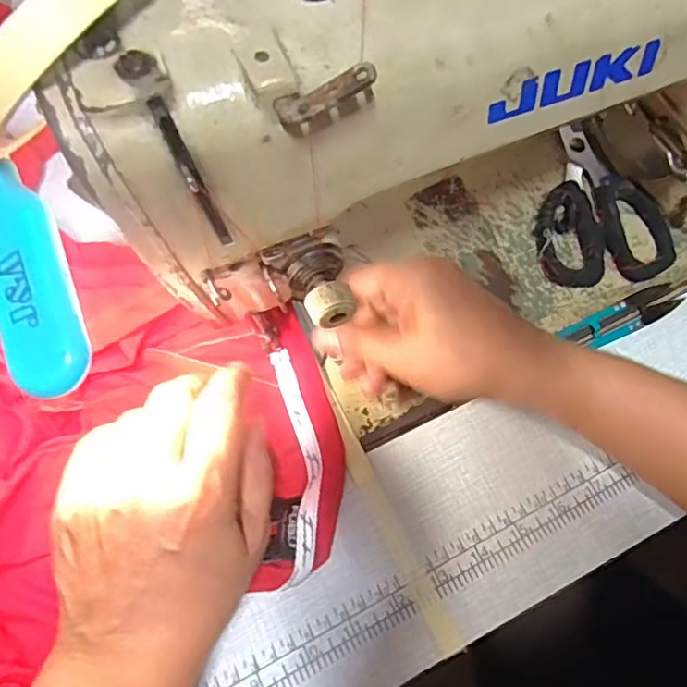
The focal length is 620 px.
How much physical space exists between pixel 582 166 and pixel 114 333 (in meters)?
0.316

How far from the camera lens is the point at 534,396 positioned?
0.966ft

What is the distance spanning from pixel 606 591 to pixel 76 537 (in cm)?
40.7

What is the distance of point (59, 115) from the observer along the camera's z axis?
0.614 feet

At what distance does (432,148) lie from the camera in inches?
9.08

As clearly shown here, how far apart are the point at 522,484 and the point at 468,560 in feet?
0.171

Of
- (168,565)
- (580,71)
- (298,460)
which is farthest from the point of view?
(298,460)

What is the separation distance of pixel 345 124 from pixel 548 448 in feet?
0.748

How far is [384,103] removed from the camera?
205 millimetres

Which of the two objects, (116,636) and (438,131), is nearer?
(438,131)

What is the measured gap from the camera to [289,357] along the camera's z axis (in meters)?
0.384

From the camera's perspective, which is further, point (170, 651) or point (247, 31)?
point (170, 651)

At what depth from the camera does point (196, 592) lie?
0.859 feet

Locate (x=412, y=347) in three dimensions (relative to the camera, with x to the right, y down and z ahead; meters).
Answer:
(0.039, 0.002, 0.313)

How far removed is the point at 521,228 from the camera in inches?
15.91

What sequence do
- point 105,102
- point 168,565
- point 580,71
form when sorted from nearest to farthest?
point 105,102 → point 580,71 → point 168,565

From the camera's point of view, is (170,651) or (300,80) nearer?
(300,80)

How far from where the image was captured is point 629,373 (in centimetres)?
28.3

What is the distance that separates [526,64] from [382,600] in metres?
0.266

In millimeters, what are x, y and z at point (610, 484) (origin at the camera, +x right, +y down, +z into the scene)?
(156, 82, 333)

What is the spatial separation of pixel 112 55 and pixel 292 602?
26.4 cm

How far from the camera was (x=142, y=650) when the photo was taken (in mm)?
258

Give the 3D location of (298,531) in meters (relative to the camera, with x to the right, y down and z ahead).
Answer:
(-0.019, 0.097, 0.327)
